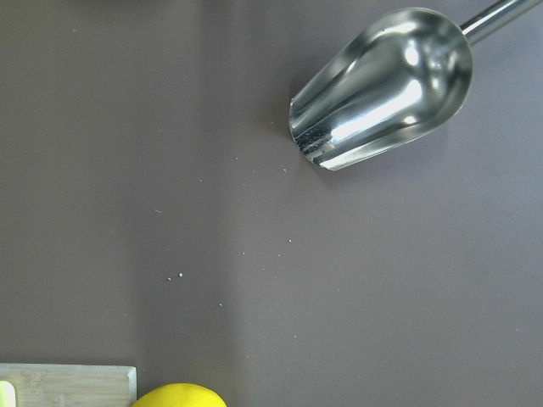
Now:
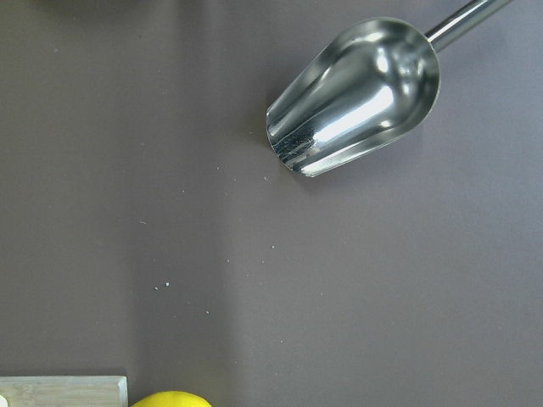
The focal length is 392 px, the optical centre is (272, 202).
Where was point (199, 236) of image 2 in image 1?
[215, 227]
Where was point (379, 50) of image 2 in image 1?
[410, 42]
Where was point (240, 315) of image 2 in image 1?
[254, 310]
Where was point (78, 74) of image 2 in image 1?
[96, 56]
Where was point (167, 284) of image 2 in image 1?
[180, 275]
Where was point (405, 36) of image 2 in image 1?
[439, 28]
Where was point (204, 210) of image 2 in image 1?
[220, 201]
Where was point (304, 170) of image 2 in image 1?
[325, 163]
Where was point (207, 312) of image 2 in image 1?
[220, 305]
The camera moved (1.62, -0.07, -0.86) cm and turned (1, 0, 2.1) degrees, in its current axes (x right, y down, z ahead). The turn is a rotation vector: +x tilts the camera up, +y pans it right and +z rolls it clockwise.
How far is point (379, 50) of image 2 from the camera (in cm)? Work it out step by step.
Match in image 1: (410, 42)
Lens distortion: small
Corrected for the turn = (410, 42) rotated by (-1, 0, -2.1) degrees = (403, 45)
Parallax in x = 403 - 379 = 24 px
Pixels from centre = 403 - 272 = 131 px
Depth = (focal length * move right - pixels from centre * move ahead) / parallax = (392 * 1.62 - 131 * (-0.86)) / 24 = (635.04 - (-112.66)) / 24 = 747.7 / 24 = 31.2 cm
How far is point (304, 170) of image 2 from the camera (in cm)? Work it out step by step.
Match in image 1: (325, 163)
Lens distortion: small
Corrected for the turn = (325, 163) rotated by (-1, 0, -2.1) degrees = (324, 168)
Parallax in x = 324 - 304 = 20 px
Pixels from centre = 324 - 272 = 52 px
Depth = (focal length * move right - pixels from centre * move ahead) / parallax = (392 * 1.62 - 52 * (-0.86)) / 20 = (635.04 - (-44.72)) / 20 = 679.76 / 20 = 34.0 cm
